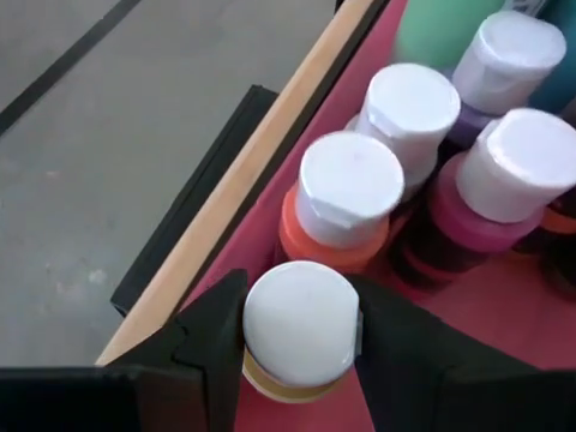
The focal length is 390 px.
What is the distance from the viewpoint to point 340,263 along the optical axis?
0.12 m

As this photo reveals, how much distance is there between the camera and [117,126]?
1.26 metres

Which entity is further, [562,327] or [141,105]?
[141,105]

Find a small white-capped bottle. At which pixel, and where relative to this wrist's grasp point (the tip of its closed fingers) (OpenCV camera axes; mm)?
(300,327), offset (0, 4, -27)

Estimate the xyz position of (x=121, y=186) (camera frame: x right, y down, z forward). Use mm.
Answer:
(-513, -90, 1163)

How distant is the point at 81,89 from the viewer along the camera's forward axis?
1.32 m

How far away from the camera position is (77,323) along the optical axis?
38.39 inches

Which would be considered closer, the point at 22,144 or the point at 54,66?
the point at 22,144

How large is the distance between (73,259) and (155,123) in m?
0.52

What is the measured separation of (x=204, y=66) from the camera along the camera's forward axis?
4.584 ft

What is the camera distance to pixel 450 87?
120 millimetres

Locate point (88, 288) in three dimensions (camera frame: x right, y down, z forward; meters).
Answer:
(-0.546, 0.198, 1.018)

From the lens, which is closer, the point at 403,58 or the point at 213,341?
the point at 213,341

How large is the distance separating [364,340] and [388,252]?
0.341 ft

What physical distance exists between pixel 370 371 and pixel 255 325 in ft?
0.09

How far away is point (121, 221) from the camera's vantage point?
111.1 centimetres

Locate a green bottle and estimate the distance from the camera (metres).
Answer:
(431, 29), 0.162 metres

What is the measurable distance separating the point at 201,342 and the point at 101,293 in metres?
1.08

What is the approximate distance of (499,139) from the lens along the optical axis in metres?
0.11
